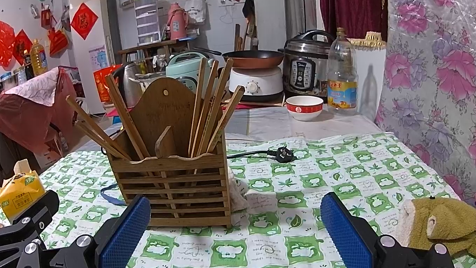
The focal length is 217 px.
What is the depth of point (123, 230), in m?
0.074
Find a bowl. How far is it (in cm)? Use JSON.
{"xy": [304, 108], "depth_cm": 61.4}
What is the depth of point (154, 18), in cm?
179.2
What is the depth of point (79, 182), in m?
0.384
